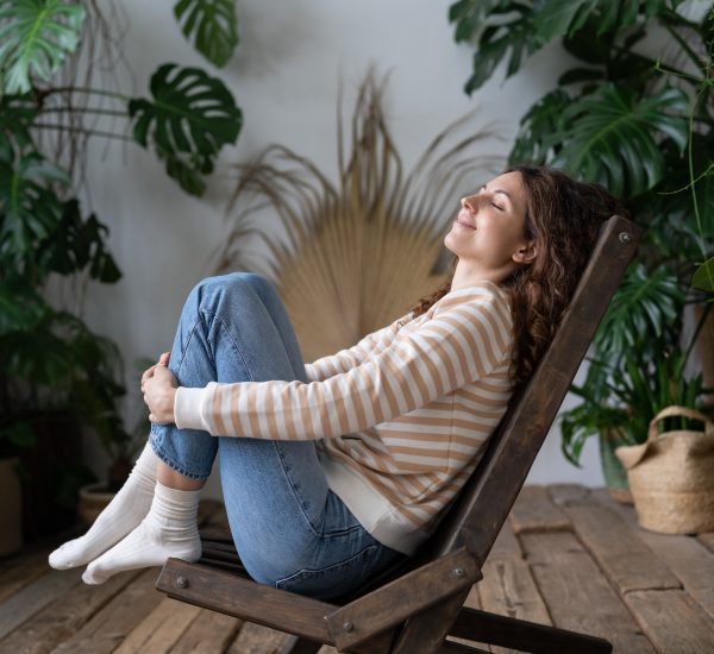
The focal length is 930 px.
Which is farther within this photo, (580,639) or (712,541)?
(712,541)

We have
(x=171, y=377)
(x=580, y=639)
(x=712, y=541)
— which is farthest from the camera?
(x=712, y=541)

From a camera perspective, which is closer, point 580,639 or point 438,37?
point 580,639

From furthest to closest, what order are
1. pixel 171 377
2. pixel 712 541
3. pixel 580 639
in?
1. pixel 712 541
2. pixel 580 639
3. pixel 171 377

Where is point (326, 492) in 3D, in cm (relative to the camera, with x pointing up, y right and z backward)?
(-24, -4, -134)

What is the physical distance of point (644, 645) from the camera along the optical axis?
5.86ft

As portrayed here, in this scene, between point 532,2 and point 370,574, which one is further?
point 532,2

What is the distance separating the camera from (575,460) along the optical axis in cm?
308

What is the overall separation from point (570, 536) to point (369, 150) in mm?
1555

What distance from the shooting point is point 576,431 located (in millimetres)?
3053

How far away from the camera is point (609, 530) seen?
2.71m

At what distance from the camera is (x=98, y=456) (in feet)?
11.5

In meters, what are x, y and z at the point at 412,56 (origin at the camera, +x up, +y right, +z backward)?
(0.99, 0.20, -3.41)

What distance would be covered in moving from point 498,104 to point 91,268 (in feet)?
5.20

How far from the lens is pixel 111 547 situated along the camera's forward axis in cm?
149

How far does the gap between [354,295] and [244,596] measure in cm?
214

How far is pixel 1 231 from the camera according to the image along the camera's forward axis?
266 cm

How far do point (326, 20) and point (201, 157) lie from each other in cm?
69

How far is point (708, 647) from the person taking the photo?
172 cm

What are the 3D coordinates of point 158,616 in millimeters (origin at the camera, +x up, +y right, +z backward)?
(-662, -453, -2119)

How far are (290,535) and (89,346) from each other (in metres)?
1.99

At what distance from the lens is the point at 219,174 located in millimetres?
3463

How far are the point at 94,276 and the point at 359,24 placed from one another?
1.33 metres
